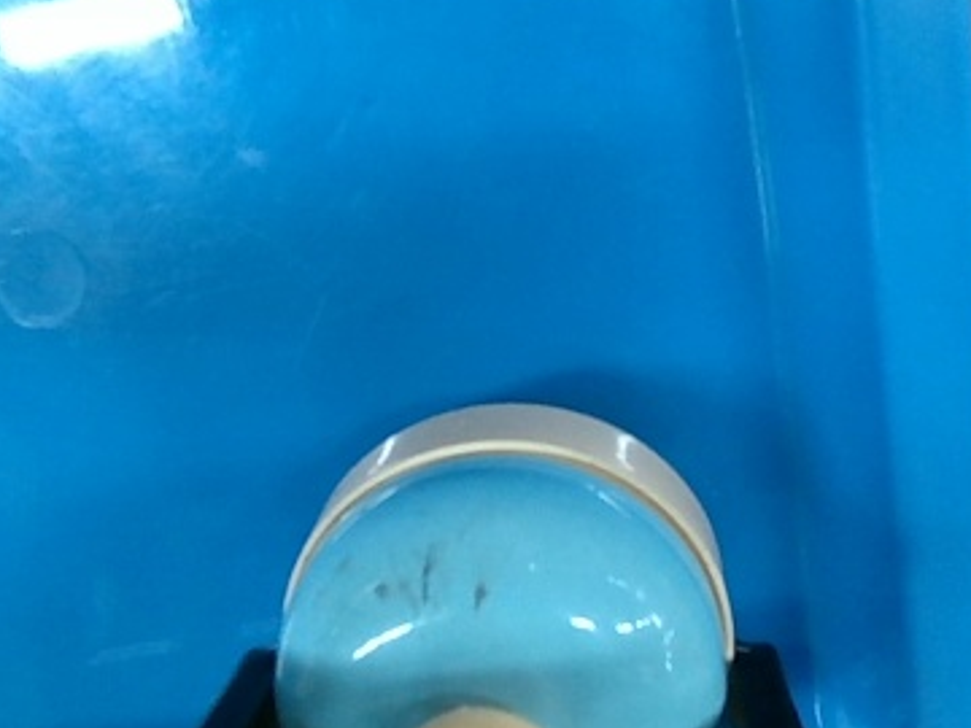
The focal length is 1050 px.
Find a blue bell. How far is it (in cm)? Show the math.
Location: (503, 651)
Edges: (284, 617), (725, 691)
Span in pixels = sqrt((725 - 284)^2 + (691 - 617)^2) = 447 px
True span ≈ 5.6 cm
Distance from the camera = focal length * true span / span in pixels = 1050 * 5.6 / 447 = 13.2 cm
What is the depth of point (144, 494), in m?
0.17
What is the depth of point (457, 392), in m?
0.17
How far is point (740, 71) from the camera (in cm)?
14.9
